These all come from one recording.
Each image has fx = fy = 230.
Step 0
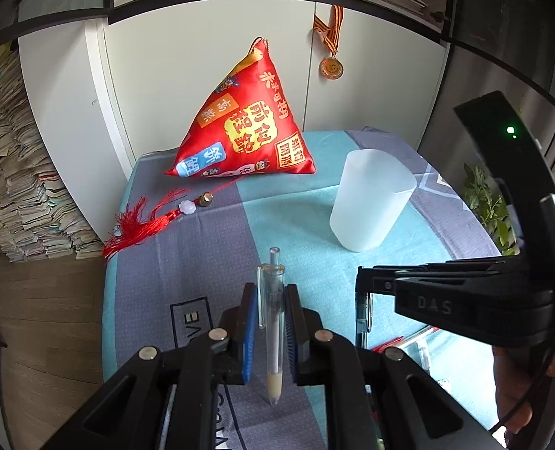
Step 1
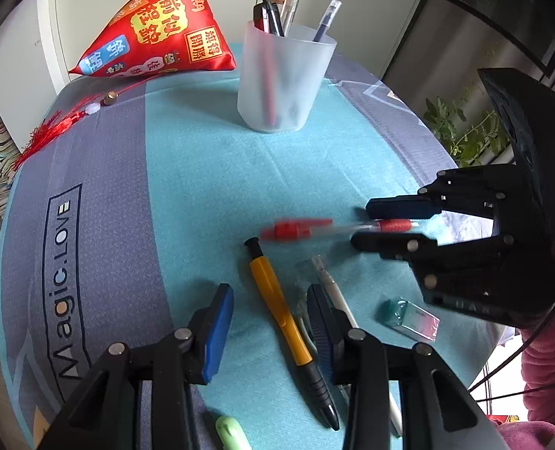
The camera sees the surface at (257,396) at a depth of 10.0 cm.
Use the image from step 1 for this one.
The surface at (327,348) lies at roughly 7.3 cm from the camera.
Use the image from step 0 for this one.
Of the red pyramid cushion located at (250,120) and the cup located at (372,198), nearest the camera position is the cup.
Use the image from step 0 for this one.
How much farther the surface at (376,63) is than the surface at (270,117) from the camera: 25.9 cm.
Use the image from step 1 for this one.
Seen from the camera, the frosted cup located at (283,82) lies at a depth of 15.5 cm.
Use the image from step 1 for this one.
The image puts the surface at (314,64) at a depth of 14.4 cm.
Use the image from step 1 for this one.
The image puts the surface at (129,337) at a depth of 9.9 cm.
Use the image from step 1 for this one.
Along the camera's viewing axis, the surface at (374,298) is 14.2 cm out.
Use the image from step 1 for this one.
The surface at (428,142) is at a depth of 27.7 cm.
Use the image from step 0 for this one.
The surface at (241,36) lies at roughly 41.0 cm from the camera.
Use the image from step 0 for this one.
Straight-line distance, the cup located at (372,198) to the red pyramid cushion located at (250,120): 16.1 cm.
